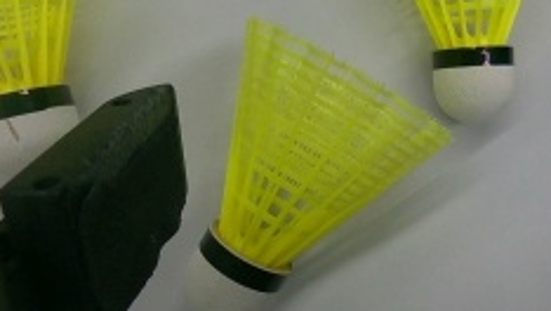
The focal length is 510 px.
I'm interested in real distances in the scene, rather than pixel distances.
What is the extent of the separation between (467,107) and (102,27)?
122 millimetres

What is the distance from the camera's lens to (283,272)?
140 mm

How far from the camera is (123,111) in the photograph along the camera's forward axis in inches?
3.66

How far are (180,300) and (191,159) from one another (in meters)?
0.043

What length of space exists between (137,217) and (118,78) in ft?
0.322

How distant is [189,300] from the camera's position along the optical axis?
0.150 m

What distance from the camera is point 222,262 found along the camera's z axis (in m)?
0.136

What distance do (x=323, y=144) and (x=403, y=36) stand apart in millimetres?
75

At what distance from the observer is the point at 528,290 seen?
16.1 centimetres

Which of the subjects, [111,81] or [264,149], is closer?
[264,149]

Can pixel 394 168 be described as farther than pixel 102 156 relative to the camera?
Yes

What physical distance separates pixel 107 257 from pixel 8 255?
1.2 cm

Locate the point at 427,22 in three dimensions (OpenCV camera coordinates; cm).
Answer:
(5.0, -4.4, 16.0)

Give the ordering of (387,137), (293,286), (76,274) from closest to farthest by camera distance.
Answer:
(76,274) < (387,137) < (293,286)

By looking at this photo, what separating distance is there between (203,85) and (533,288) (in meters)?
0.128

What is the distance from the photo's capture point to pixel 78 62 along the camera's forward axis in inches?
6.81

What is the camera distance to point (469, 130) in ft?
0.561

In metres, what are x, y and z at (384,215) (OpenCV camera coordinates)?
(0.036, 0.020, 0.165)

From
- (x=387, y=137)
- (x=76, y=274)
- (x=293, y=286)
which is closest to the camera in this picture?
(x=76, y=274)

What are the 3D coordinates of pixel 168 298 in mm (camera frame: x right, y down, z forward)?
(-31, 42, 160)

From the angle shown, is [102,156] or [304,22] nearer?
[102,156]

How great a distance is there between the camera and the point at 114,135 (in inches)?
3.32

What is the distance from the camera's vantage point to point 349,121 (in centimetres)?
12.0
